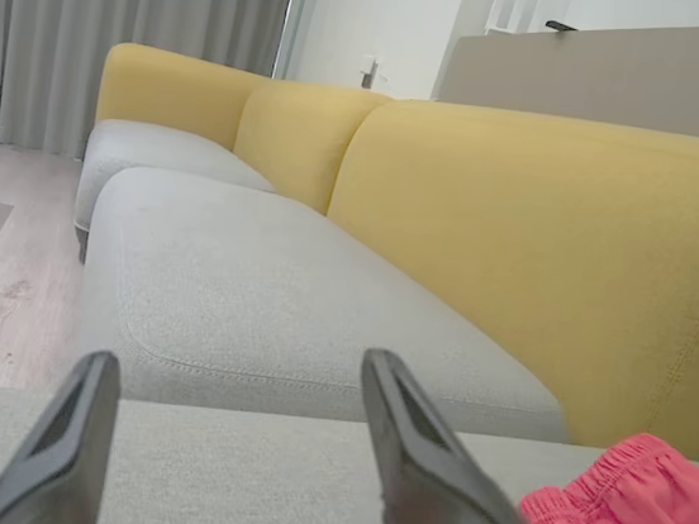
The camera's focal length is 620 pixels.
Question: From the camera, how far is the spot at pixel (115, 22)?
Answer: About 327.0 centimeters.

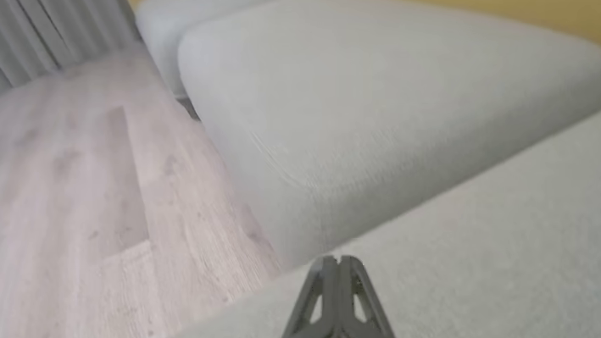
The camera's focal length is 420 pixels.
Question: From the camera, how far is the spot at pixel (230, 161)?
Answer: About 86.0 centimeters.

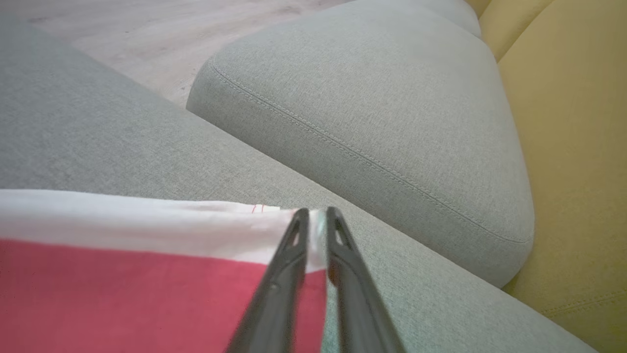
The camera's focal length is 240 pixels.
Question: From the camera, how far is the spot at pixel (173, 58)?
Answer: About 87.2 centimeters.

